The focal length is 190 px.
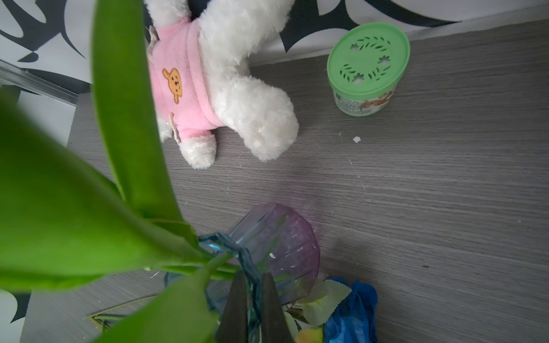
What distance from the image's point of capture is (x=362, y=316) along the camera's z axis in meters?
0.15

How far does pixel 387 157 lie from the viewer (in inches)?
8.09

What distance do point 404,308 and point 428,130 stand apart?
6.43 inches

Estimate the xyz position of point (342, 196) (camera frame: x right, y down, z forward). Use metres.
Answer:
(0.090, 0.025, 0.219)

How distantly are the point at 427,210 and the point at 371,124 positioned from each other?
0.10 m

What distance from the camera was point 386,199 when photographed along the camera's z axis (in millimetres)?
200

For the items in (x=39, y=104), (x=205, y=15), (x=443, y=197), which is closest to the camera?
(x=443, y=197)

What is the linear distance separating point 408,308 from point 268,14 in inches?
11.09

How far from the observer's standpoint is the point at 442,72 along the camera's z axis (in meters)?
0.20

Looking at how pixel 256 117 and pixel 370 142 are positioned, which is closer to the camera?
pixel 256 117

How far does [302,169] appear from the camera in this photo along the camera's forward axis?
0.24 m

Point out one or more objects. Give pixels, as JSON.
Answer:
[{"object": "tinted glass vase", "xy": [284, 246]}]

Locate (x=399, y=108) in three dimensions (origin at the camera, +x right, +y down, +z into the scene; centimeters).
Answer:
(14.7, -6.5, 20.9)

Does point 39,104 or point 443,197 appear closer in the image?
point 443,197

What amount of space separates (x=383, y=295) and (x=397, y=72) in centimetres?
19.5

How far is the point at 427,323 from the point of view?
17.1 centimetres

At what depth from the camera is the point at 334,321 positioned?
0.16m

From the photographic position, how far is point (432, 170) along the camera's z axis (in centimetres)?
18.7
